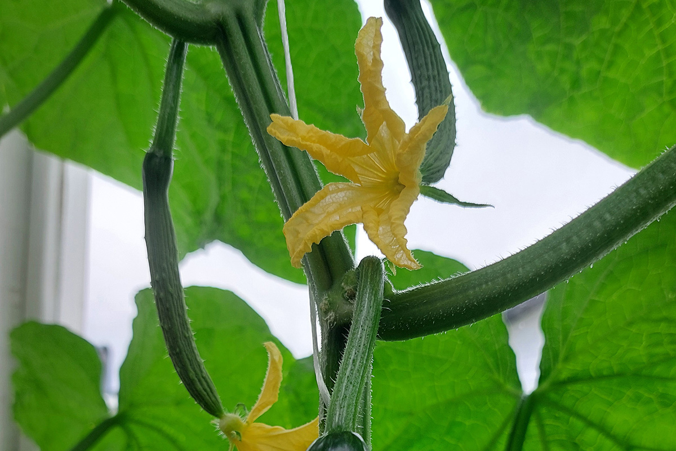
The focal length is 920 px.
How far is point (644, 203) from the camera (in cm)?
20.7
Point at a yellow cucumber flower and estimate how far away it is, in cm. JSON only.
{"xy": [363, 166], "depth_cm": 19.7}
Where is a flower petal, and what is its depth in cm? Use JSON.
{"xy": [374, 83], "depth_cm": 18.8}
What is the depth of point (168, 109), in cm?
24.6
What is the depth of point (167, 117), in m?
0.24
